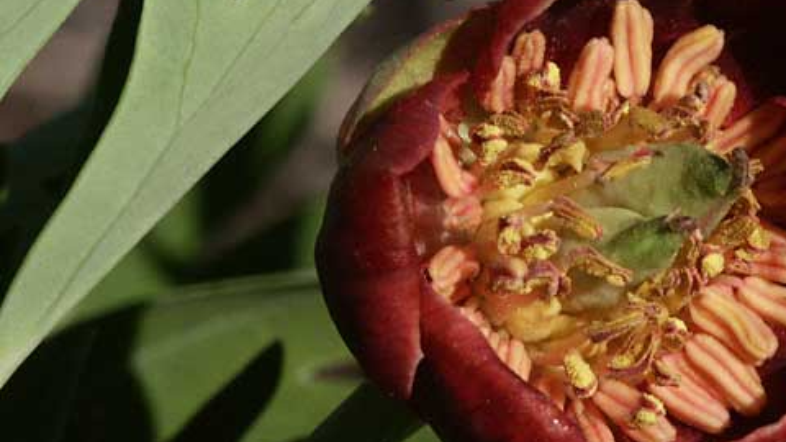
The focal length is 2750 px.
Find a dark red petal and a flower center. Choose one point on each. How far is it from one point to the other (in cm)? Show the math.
Dark red petal: at (383, 234), depth ≈ 16.5 cm
Flower center: at (627, 233), depth ≈ 17.8 cm
Gap across the image ≈ 1.4 cm
Depth gap = 17.8 - 16.5 = 1.3 cm
Distance = √(gap across the image² + depth gap²) = √(1.4² + 1.3²) = 1.9 cm
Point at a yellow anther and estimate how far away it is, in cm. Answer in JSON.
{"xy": [632, 48], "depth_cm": 18.2}
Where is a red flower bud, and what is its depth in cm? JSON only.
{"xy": [627, 221], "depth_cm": 18.1}
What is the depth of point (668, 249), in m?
0.18
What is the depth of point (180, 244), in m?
0.27
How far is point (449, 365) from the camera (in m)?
0.17
